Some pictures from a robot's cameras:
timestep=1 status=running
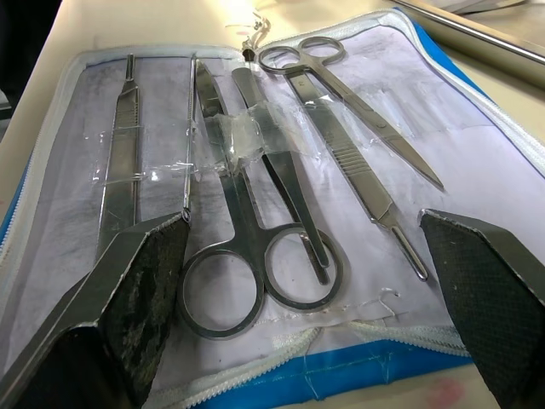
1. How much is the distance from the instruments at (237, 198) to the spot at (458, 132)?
Somewhere around 8.8 centimetres.
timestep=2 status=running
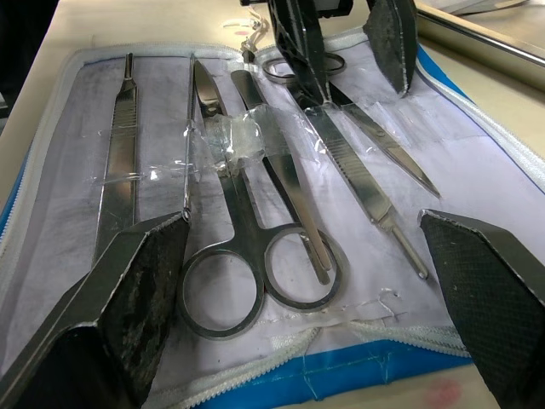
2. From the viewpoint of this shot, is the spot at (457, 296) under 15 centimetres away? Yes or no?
Yes.
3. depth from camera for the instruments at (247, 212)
Around 10.7 centimetres.
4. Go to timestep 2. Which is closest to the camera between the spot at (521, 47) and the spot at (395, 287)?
Pretty sure it's the spot at (395, 287).
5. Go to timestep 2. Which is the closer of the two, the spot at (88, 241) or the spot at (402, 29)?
The spot at (88, 241).
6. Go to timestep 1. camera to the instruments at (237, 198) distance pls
It's roughly 11.0 centimetres from the lens.
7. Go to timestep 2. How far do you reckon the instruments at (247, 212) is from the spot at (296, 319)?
roughly 3.7 centimetres
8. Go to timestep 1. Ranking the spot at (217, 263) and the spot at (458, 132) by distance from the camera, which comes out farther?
The spot at (458, 132) sits farther back.
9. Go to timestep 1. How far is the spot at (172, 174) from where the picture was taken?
11.7 centimetres from the camera.
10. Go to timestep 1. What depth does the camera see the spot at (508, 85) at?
About 15.6 centimetres from the camera.
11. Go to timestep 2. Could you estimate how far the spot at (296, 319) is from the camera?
The camera is 8.6 centimetres from the spot at (296, 319).
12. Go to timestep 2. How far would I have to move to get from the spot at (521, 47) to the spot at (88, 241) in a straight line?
It comes to 20.5 centimetres.
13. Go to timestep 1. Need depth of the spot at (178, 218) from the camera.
I'd estimate 9.5 centimetres.
